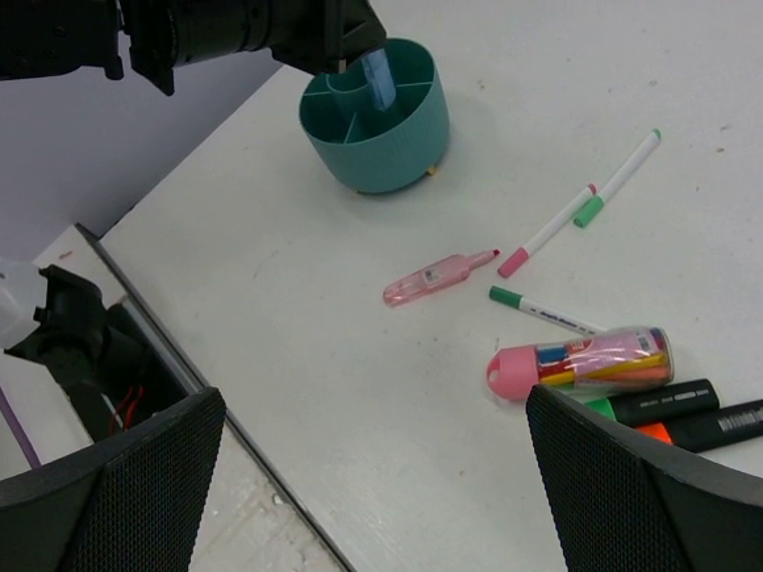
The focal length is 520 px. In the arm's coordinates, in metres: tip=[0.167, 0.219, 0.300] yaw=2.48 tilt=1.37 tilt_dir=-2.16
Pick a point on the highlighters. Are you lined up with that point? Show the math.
Highlighters: at (687, 406)
Where the gripper would land if lowered straight down: (509, 514)
Error right in the image ~ 0.138 m
Error up in the image ~ 0.066 m
Image right, in the arm's axes = (cos(yaw), sin(yaw)) = (cos(2.48), sin(2.48)) = (-0.789, 0.614)
Image up, in the arm's axes = (-sin(yaw), cos(yaw)) = (-0.614, -0.789)
Move = error right * image right + error up * image up = 0.138 * (-0.789, 0.614) + 0.066 * (-0.614, -0.789) = (-0.149, 0.033) m
New position = tip + move = (0.167, 0.219) + (-0.149, 0.033) = (0.018, 0.252) m
Distance to move = sqrt((-0.149)**2 + 0.033**2) = 0.153 m
Lined up (within 0.02 m)? 0.153 >= 0.02, so no
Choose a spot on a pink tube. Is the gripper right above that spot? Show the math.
Pink tube: at (582, 360)
Where the gripper would land if lowered straight down: (509, 514)
Error right in the image ~ 0.070 m
Error up in the image ~ 0.100 m
Image right, in the arm's axes = (cos(yaw), sin(yaw)) = (cos(2.48), sin(2.48)) = (-0.789, 0.614)
Image up, in the arm's axes = (-sin(yaw), cos(yaw)) = (-0.614, -0.789)
Move = error right * image right + error up * image up = 0.070 * (-0.789, 0.614) + 0.100 * (-0.614, -0.789) = (-0.117, -0.036) m
New position = tip + move = (0.167, 0.219) + (-0.117, -0.036) = (0.050, 0.183) m
Distance to move = sqrt((-0.117)**2 + (-0.036)**2) = 0.122 m
Lined up (within 0.02 m)? 0.122 >= 0.02, so no
